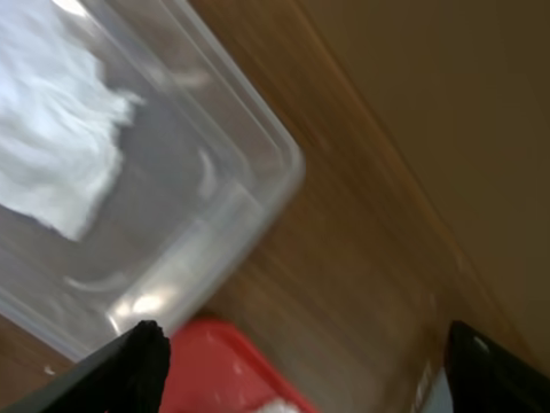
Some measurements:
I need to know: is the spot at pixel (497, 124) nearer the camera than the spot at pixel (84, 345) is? nope
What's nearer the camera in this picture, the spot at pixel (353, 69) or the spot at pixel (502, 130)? The spot at pixel (502, 130) is closer to the camera.
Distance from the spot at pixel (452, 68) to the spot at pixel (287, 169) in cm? Around 19.9 cm, point to point.
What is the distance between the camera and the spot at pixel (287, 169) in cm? Around 26.7 cm.
